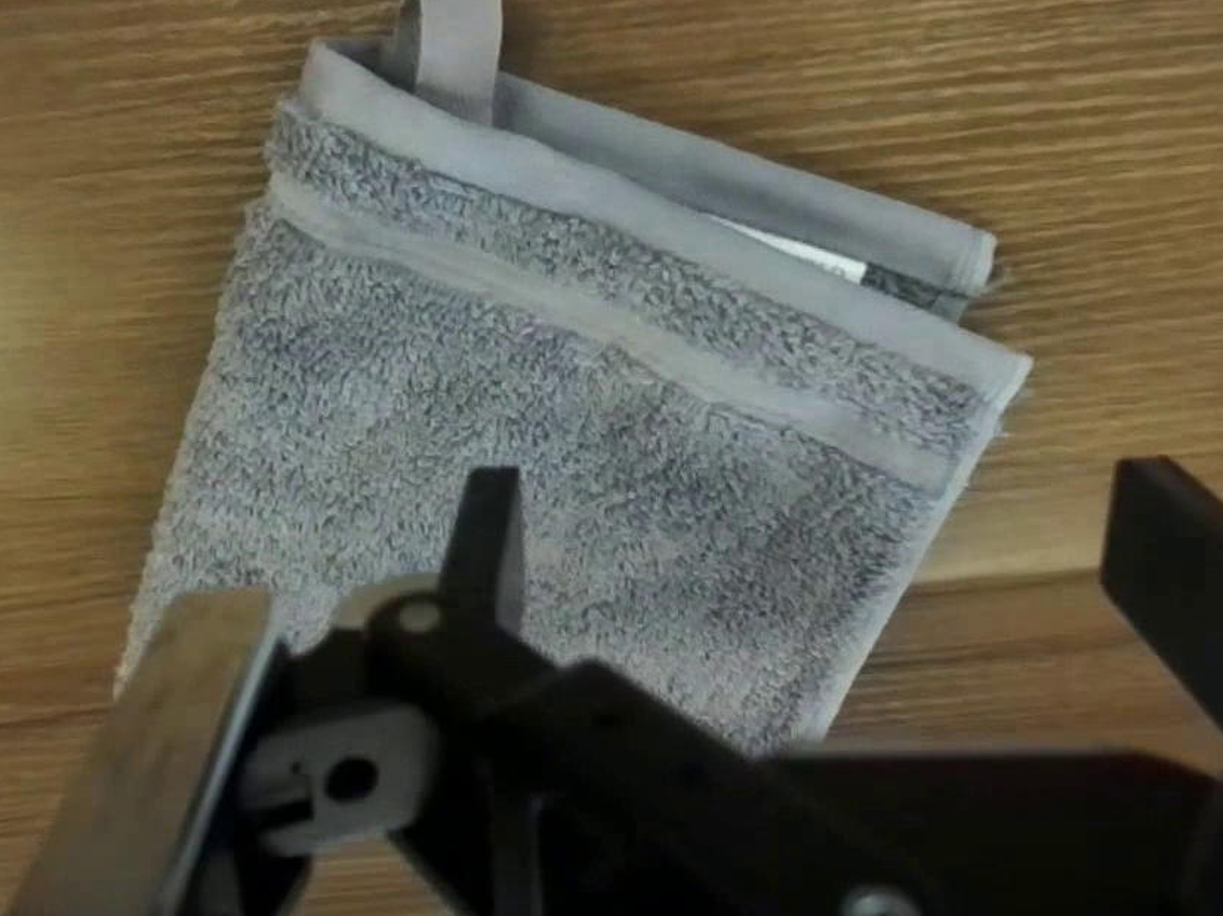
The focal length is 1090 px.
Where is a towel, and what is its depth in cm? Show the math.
Location: (541, 289)
Edges: (221, 300), (948, 511)
Apparent size = sqrt((948 - 221)^2 + (511 - 300)^2) = 757 px
True size ≈ 17.1 cm
Distance from the camera = focal length * true size / apparent size = 1090 * 17.1 / 757 = 24.6 cm
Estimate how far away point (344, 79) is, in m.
0.218
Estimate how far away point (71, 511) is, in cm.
27.2
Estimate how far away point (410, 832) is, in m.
0.114
